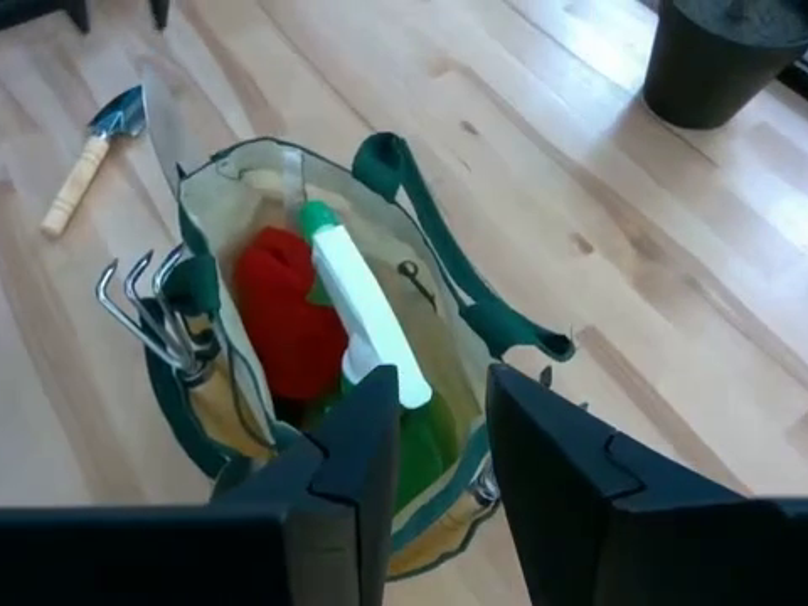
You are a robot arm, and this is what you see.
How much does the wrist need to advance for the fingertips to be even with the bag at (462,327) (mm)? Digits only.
121
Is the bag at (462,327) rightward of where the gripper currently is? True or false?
true
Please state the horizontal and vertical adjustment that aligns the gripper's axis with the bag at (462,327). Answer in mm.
15 right, then 39 down
